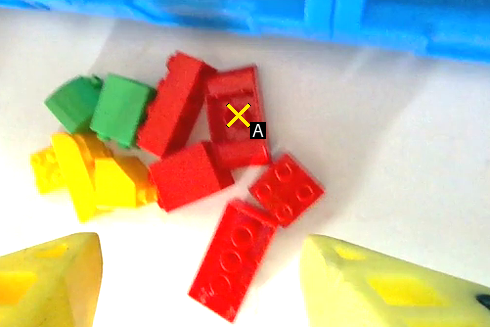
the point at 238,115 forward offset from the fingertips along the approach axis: 13.6 cm
